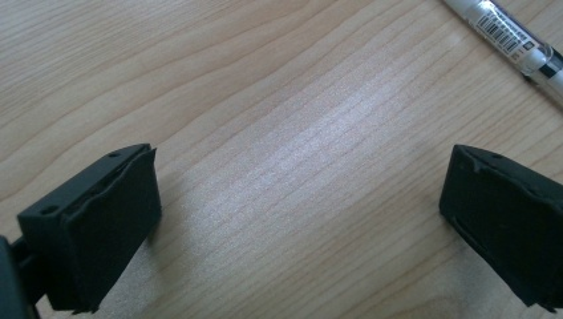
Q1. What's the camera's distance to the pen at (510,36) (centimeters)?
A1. about 11.7 cm

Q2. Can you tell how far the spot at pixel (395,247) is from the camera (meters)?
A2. about 0.093 m

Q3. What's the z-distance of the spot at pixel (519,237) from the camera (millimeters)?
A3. about 64 mm

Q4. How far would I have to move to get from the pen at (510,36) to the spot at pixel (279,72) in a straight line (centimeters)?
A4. about 9.5 cm

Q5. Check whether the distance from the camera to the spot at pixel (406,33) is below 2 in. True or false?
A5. false

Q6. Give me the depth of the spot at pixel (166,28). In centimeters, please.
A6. about 12.7 cm

